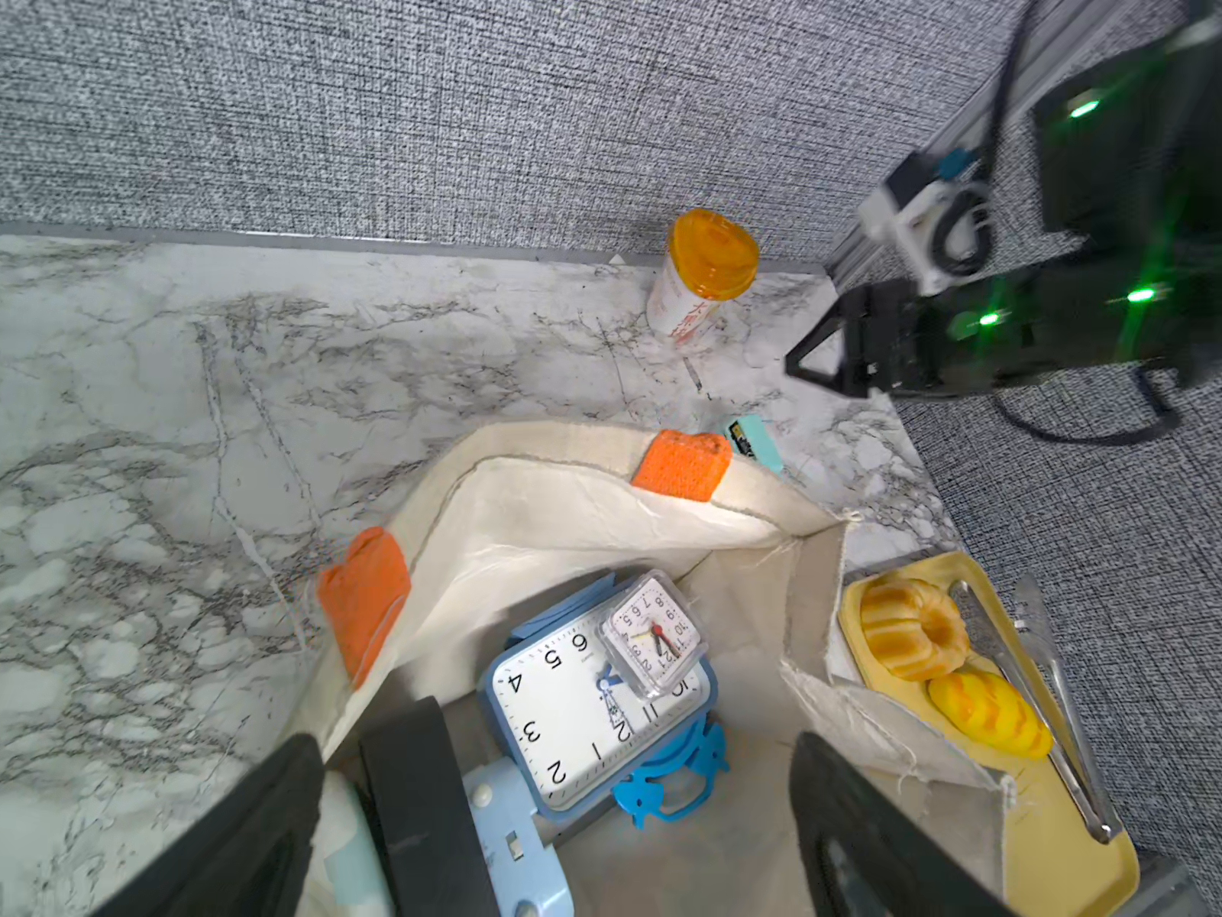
To fit around the orange-lidded jar located at column 709, row 265, the fingers should spread 8.2 cm.
The segment joining the blue-framed alarm clock located at column 587, row 717 and the orange-lidded jar located at column 709, row 265 has a length of 39.0 cm.
The z-distance from the camera to the blue-framed alarm clock located at column 587, row 717 is 33.0 cm.
